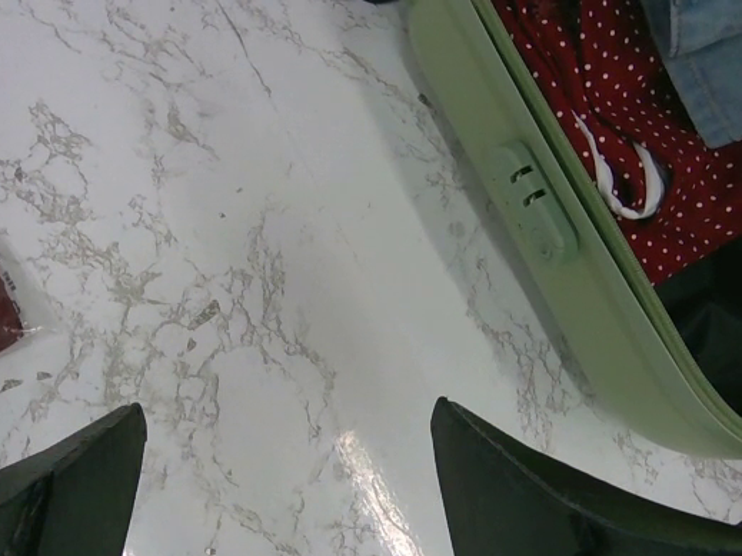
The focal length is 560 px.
What's the lateral misalignment of the red polka-dot cloth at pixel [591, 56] relative to the jaws, in metres? Leave out the unit. Positive means right.
+0.180
Along the gripper's forward direction, how far do the fingertips have left to the red polka-dot cloth, in metres? Leave out the unit.
0.261
